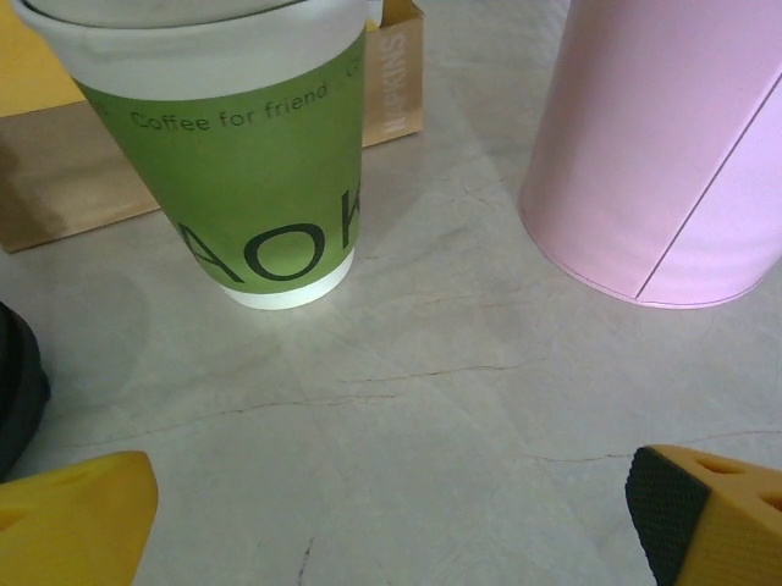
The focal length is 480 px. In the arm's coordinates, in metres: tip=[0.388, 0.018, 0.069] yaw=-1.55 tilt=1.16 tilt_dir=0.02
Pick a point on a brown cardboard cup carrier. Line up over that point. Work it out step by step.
Brown cardboard cup carrier: at (69, 182)
Going straight down, the gripper lands at: (394, 544)
Offset right in the picture: about -0.132 m
Offset up in the picture: about 0.129 m
Picture right, in the arm's axes = (cos(yaw), sin(yaw)) = (cos(-1.55), sin(-1.55)) = (0.021, -1.000)
Picture up, in the arm's axes = (-sin(yaw), cos(yaw)) = (1.000, 0.021)
Move = offset right * picture right + offset up * picture up = -0.132 * (0.021, -1.000) + 0.129 * (1.000, 0.021) = (0.126, 0.135) m
Goal = tip + move = (0.388, 0.018) + (0.126, 0.135) = (0.514, 0.153) m
Length of the move = sqrt(0.126^2 + 0.135^2) = 0.185 m
Lined up already (within 0.02 m)? 0.185 >= 0.02, so no
